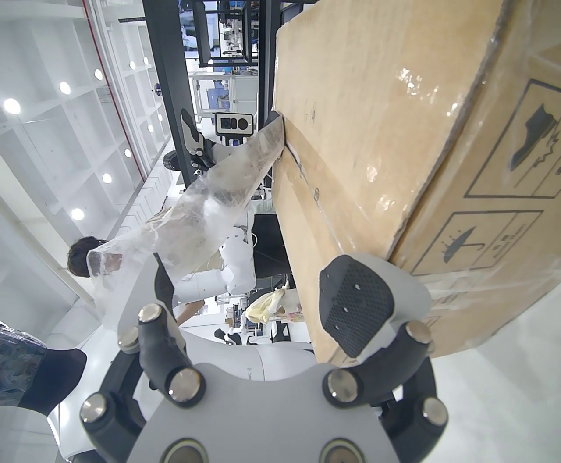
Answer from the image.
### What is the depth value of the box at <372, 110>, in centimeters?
9 centimeters.

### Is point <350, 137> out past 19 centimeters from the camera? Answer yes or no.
No.

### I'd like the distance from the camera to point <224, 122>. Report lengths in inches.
14 inches.

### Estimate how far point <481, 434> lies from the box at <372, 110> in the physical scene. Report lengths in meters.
0.33 meters.

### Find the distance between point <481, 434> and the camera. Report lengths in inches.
7 inches.

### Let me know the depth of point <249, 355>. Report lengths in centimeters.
55 centimeters.

